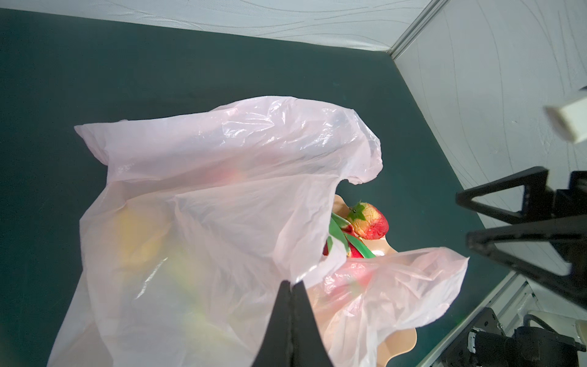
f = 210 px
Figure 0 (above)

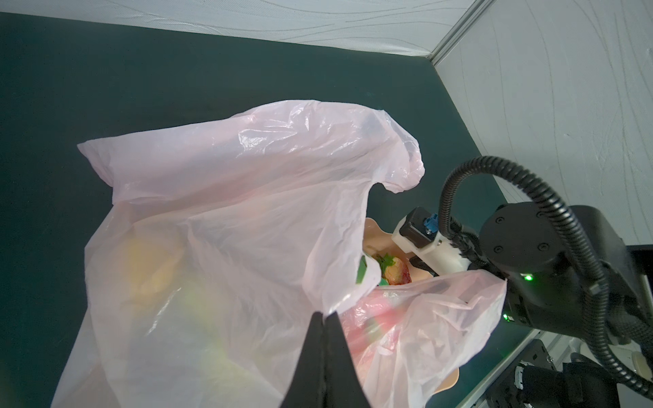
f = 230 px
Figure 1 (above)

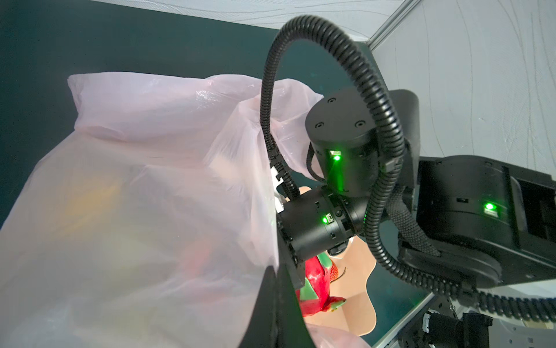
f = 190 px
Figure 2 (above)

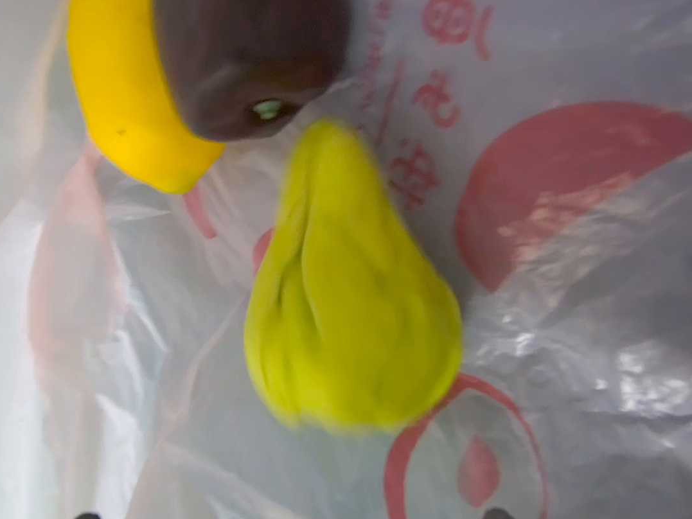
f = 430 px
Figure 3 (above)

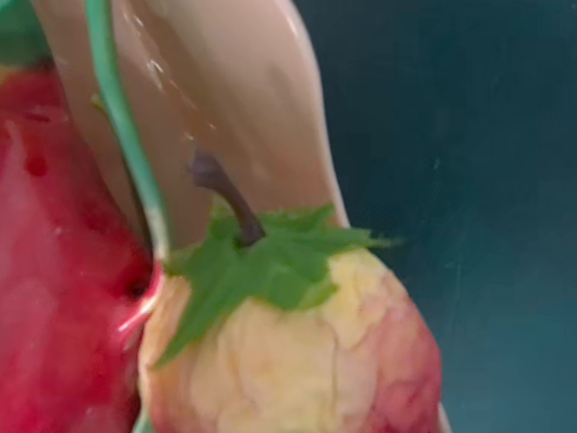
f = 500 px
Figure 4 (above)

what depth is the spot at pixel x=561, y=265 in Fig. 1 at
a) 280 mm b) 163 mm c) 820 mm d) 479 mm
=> b
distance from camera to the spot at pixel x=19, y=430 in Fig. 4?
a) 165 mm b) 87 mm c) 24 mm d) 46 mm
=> b
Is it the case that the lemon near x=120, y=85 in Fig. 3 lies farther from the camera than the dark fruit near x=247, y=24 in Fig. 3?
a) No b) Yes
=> b
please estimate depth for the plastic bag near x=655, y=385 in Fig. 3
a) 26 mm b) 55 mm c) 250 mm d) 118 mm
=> d
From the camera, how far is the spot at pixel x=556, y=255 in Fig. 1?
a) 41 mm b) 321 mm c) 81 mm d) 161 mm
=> d
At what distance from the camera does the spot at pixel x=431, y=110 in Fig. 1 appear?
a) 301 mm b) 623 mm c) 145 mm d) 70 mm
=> b
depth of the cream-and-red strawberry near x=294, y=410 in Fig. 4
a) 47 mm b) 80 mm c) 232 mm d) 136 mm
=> b
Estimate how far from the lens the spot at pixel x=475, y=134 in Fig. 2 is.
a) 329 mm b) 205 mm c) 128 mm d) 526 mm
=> d
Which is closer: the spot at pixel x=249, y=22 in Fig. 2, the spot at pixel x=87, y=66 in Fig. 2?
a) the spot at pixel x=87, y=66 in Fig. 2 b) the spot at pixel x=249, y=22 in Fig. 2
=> a
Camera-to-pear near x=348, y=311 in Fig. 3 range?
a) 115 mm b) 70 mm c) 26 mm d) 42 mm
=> a
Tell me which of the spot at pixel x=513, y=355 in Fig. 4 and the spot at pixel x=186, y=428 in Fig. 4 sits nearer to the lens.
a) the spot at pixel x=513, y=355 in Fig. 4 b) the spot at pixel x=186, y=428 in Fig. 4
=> b
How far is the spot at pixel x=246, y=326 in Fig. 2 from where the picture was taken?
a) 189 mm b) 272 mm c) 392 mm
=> a
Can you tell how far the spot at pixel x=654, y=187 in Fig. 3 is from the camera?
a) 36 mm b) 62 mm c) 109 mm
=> c
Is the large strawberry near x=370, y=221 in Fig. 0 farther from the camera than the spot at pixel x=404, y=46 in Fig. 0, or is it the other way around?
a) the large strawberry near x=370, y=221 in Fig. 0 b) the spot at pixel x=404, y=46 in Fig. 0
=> b
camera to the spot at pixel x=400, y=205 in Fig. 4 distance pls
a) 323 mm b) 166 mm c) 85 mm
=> b
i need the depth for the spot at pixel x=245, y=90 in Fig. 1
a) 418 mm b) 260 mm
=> a
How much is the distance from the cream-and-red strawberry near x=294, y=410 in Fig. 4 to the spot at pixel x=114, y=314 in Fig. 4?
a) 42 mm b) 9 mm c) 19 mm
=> a
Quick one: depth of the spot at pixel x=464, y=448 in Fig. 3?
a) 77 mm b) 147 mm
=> b
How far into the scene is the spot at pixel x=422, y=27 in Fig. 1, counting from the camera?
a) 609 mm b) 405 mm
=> a
